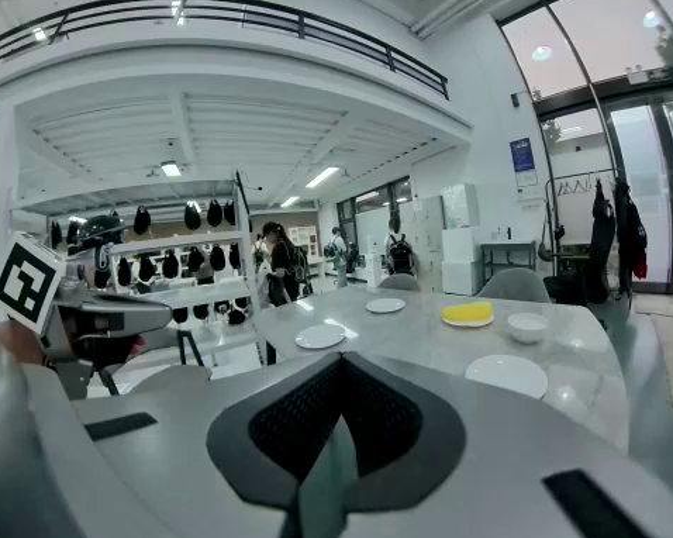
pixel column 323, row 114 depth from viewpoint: 232 cm
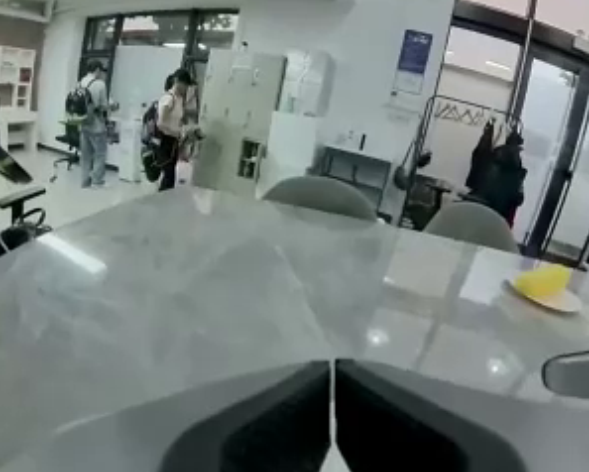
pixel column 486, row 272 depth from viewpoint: 51 cm
